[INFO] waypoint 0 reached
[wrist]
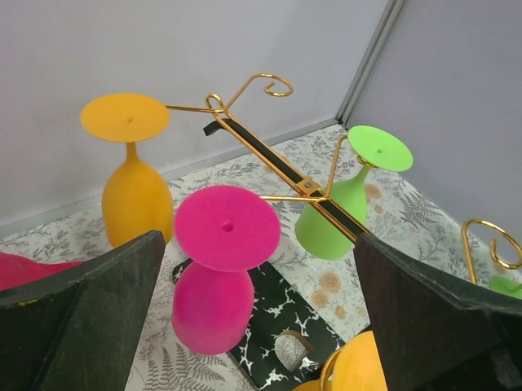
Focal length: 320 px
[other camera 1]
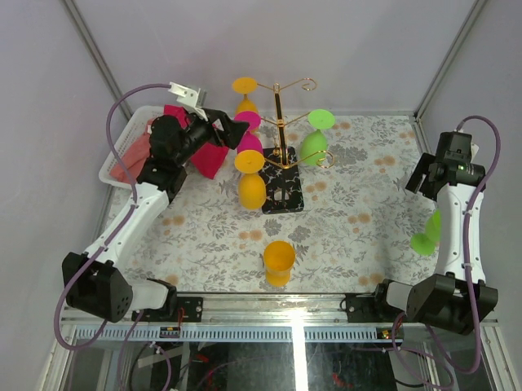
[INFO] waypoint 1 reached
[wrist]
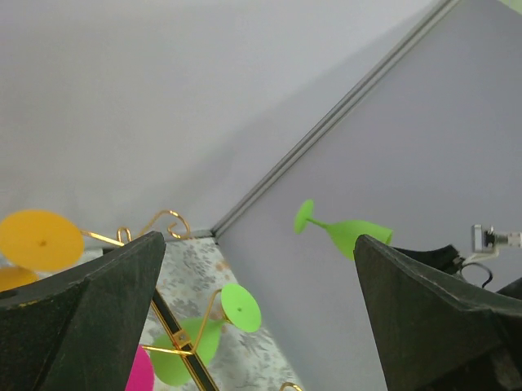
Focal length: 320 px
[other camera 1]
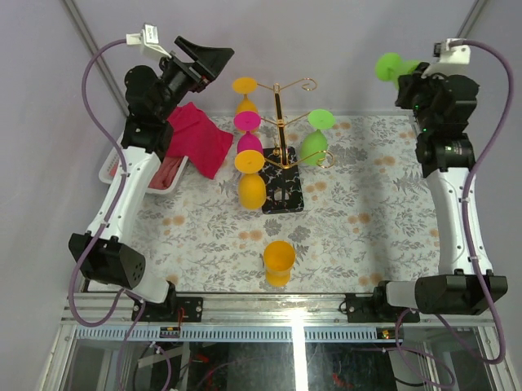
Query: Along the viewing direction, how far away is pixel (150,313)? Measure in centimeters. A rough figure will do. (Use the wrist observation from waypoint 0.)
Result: Close to 46 centimeters.
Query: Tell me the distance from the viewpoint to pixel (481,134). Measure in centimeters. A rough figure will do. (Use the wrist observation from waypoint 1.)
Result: Roughly 71 centimeters from the viewpoint.
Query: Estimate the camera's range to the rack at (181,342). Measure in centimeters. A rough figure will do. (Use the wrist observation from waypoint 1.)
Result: I'd say 35 centimeters.
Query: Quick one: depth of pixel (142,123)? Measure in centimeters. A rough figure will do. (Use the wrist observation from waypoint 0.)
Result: Depth: 28 centimeters.
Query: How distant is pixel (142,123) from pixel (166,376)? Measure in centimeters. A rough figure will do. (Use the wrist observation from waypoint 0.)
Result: I'd say 32 centimeters.
